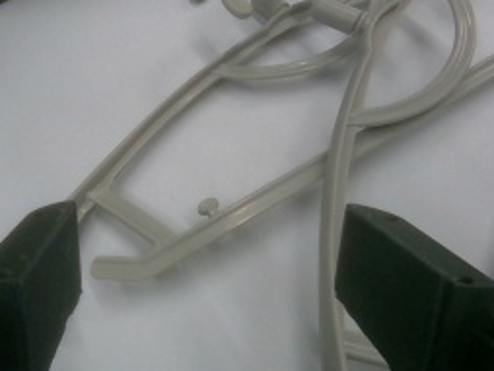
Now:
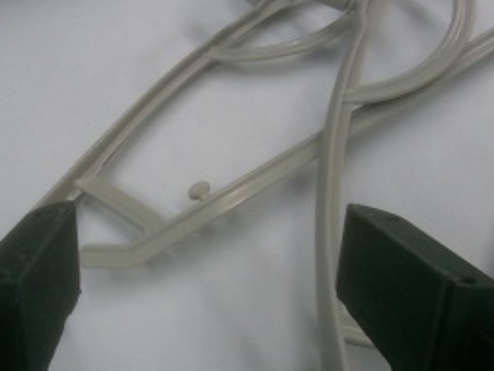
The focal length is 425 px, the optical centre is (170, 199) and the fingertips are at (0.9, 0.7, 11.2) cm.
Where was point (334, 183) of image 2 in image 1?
[339, 201]
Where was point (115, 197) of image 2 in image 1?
[127, 210]
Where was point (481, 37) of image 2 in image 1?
[482, 63]
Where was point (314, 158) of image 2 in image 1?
[319, 177]
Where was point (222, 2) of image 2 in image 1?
[232, 21]
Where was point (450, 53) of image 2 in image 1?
[452, 78]
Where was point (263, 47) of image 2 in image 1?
[271, 66]
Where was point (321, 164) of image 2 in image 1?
[326, 183]
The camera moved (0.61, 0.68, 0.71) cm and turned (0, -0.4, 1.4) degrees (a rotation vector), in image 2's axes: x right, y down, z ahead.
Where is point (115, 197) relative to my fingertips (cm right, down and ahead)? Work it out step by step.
In image 1: (127, 210)
Lens distortion: small
With the camera's turn undone = (127, 210) rotated by (0, 0.4, -1.4) degrees = (130, 211)
Shift in x = 130 − 115 = 15 px
Pixels from centre = 130 − 170 = -40 px
Depth = (focal length × move right − pixels from centre × move ahead) ÷ shift = (425 × 0.61 − (-40) × 0.71) ÷ 15 = (259.25 − (-28.4)) ÷ 15 = 287.65 ÷ 15 = 19.2 cm
Right of the camera = (x − centre x) × depth ÷ focal length = (115 − 170) × 19.2 ÷ 425 = -2.5 cm
Down from the camera = (y − centre y) × depth ÷ focal length = (197 − 199) × 19.2 ÷ 425 = -0.1 cm
Offset = (right, down, depth) − fingertips = (-2.5, -0.1, 19.2) − (0.9, 0.7, 11.2) = (-3.4, -0.8, 8.0) cm
Between the fingers? no
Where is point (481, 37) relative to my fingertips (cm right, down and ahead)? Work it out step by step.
In image 1: (482, 63)
Lens distortion: small
With the camera's turn undone = (482, 63) rotated by (0, 0.4, -1.4) degrees = (483, 55)
Shift in y = 55 − 37 = 18 px
Pixels from centre = 55 − 199 = -144 px
Depth = (focal length × move down − pixels from centre × move ahead) ÷ shift = (425 × 0.68 − (-144) × 0.71) ÷ 18 = (289 − (-102.24)) ÷ 18 = 391.24 ÷ 18 = 21.7 cm
Right of the camera ≈ 16.1 cm
Down from the camera ≈ -8.4 cm
Offset = (right, down, depth) − fingertips = (16.1, -8.4, 21.7) − (0.9, 0.7, 11.2) = (15.2, -9.1, 10.5) cm
Between the fingers? no
